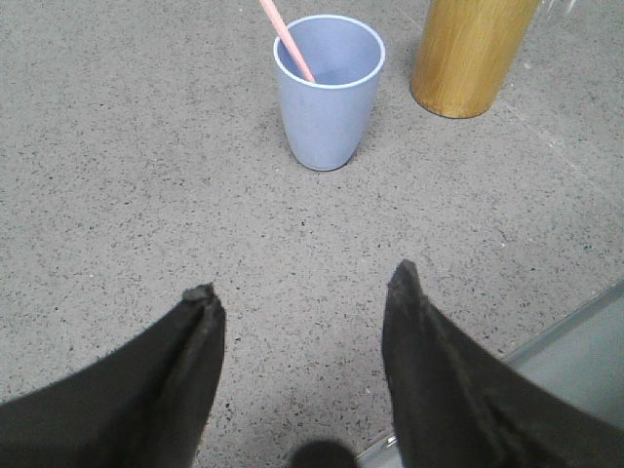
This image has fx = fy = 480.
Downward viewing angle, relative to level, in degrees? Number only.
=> 58
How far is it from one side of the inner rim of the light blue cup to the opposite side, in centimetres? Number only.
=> 7
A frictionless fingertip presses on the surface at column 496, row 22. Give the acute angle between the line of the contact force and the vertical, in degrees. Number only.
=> 89
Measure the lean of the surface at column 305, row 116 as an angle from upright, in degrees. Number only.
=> 7
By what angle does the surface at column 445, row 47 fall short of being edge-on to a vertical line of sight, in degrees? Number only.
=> 1
